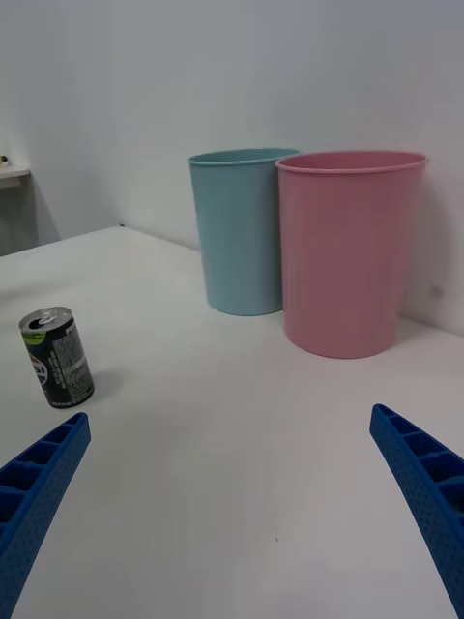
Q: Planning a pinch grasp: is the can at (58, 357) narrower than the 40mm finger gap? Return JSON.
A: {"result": false}
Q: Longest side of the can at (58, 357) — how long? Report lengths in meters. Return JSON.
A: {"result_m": 0.112}
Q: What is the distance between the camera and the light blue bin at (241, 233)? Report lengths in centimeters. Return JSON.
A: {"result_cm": 51.7}
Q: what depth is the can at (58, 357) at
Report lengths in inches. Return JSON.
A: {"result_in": 15.2}
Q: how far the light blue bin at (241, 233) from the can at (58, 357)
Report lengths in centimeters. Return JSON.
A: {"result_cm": 27.7}
